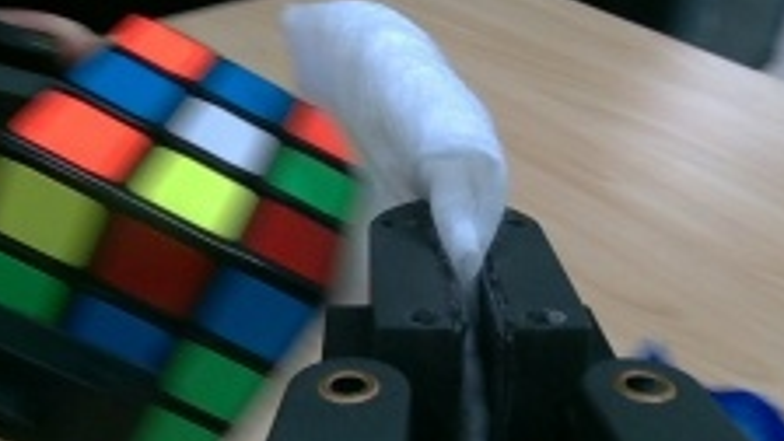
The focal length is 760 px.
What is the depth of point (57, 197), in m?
0.115
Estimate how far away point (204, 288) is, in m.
0.123
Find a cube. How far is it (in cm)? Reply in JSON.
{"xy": [169, 180], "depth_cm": 12.2}
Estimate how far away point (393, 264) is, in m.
0.089
